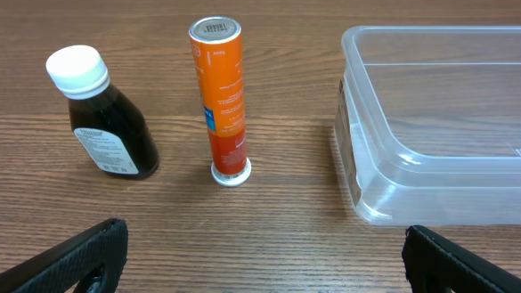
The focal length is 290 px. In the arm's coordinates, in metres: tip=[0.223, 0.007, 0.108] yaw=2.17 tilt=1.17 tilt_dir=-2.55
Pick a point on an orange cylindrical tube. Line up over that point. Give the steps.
Orange cylindrical tube: pixel (215, 33)
Spot straight below the gripper: below the picture
Gap right in the picture ≈ -0.025 m
Gap up in the picture ≈ 0.098 m
Picture right, in the arm's axes = (cos(yaw), sin(yaw)) = (cos(2.17), sin(2.17)) = (-0.564, 0.826)
Picture up, in the arm's axes = (-sin(yaw), cos(yaw)) = (-0.826, -0.564)
Move = gap right × picture right + gap up × picture up = -0.025 × (-0.564, 0.826) + 0.098 × (-0.826, -0.564) = (-0.067, -0.076) m
Target = tip + move = (0.223, 0.007) + (-0.067, -0.076) = (0.156, -0.069) m
Distance to move = √((-0.067)² + (-0.076)²) = 0.101 m
Lined up before moving (within 0.02 m)? 0.101 ≥ 0.02, so no
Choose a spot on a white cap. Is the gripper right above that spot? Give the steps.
White cap: pixel (77, 69)
Spot straight below the gripper: below the picture
Gap right in the picture ≈ -0.108 m
Gap up in the picture ≈ 0.101 m
Picture right, in the arm's axes = (cos(yaw), sin(yaw)) = (cos(2.17), sin(2.17)) = (-0.564, 0.826)
Picture up, in the arm's axes = (-sin(yaw), cos(yaw)) = (-0.826, -0.564)
Move = gap right × picture right + gap up × picture up = -0.108 × (-0.564, 0.826) + 0.101 × (-0.826, -0.564) = (-0.023, -0.146) m
Target = tip + move = (0.223, 0.007) + (-0.023, -0.146) = (0.200, -0.139) m
Distance to move = √((-0.023)² + (-0.146)²) = 0.148 m
Lined up (within 0.02 m)? 0.148 ≥ 0.02, so no
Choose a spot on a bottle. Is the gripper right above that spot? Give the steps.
Bottle: pixel (109, 129)
Spot straight below the gripper: below the picture
Gap right in the picture ≈ -0.104 m
Gap up in the picture ≈ 0.095 m
Picture right, in the arm's axes = (cos(yaw), sin(yaw)) = (cos(2.17), sin(2.17)) = (-0.564, 0.826)
Picture up, in the arm's axes = (-sin(yaw), cos(yaw)) = (-0.826, -0.564)
Move = gap right × picture right + gap up × picture up = -0.104 × (-0.564, 0.826) + 0.095 × (-0.826, -0.564) = (-0.020, -0.139) m
Target = tip + move = (0.223, 0.007) + (-0.020, -0.139) = (0.203, -0.132) m
Distance to move = √((-0.020)² + (-0.139)²) = 0.140 m
Lined up (within 0.02 m)? 0.140 ≥ 0.02, so no
